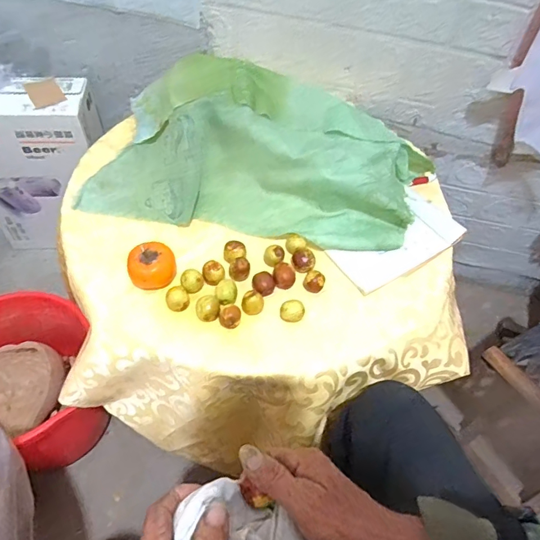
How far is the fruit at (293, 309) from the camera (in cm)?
55.5
